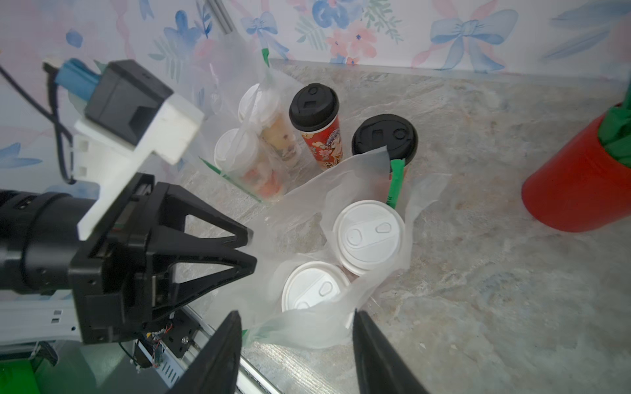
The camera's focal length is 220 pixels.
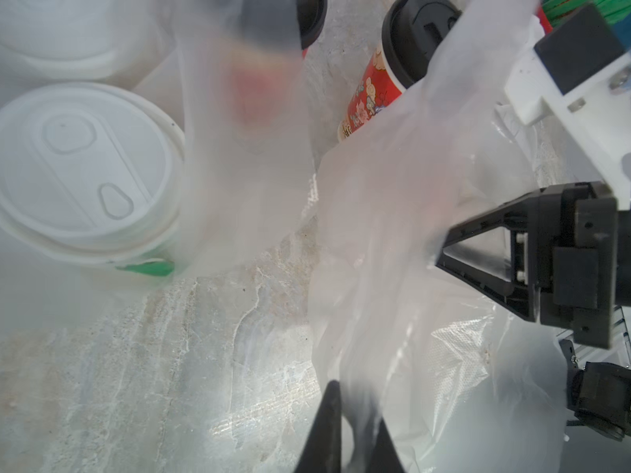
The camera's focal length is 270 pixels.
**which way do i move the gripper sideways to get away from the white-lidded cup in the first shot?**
Left

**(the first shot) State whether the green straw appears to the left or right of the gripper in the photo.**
Right

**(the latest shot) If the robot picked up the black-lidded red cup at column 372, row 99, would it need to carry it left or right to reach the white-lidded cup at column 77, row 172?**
Left

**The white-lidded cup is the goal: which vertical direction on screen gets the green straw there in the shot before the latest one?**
Down

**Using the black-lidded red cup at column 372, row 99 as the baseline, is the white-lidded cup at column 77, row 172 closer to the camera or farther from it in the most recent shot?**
Closer

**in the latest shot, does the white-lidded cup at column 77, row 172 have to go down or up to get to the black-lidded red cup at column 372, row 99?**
Up

